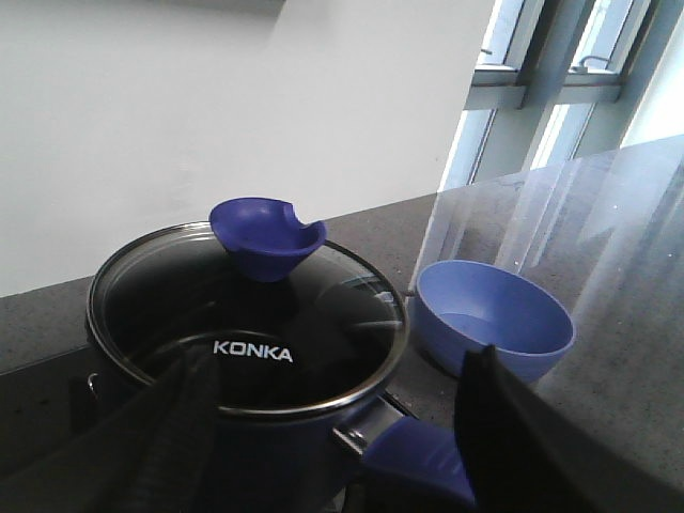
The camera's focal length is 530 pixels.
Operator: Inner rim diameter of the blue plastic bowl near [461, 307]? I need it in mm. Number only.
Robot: 144
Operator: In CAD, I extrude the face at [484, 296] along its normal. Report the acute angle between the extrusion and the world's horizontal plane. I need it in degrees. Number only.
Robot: 24
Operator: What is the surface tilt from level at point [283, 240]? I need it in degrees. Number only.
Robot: 30
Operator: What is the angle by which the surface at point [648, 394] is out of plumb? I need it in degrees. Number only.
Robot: 90
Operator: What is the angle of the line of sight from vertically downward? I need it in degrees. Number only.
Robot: 60
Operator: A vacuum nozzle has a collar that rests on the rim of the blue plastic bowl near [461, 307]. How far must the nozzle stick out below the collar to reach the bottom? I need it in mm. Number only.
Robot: 56
